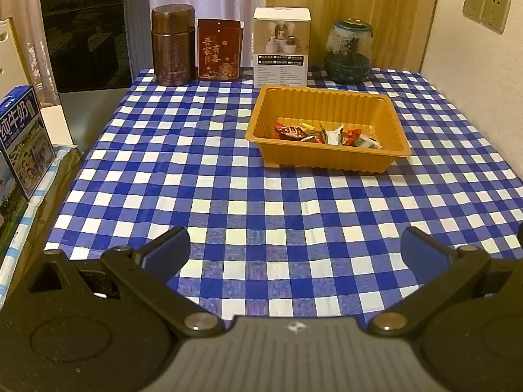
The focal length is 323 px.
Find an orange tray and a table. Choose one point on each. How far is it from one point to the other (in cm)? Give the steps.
Orange tray: pixel (326, 154), depth ≈ 52.6 cm
Table: pixel (227, 205), depth ≈ 46.9 cm
Offset in the image plane ≈ 17.0 cm
Depth offset = 52.6 - 46.9 = 5.7 cm
Total distance = √(offset in the image plane² + depth offset²) = √(17.0² + 5.7²) = 17.9 cm
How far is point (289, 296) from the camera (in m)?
0.354
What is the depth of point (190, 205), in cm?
45.5
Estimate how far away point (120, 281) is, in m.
0.071
